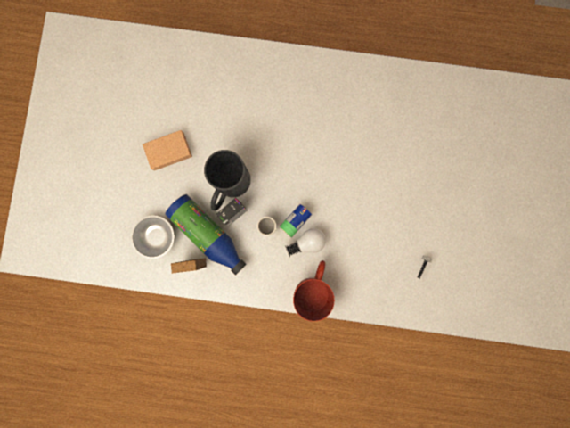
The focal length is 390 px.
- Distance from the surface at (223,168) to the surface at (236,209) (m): 0.115
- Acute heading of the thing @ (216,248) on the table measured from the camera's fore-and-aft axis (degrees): 41
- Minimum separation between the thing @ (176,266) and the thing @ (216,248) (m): 0.008
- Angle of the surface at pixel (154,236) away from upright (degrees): 90
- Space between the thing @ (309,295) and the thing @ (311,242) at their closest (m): 0.018
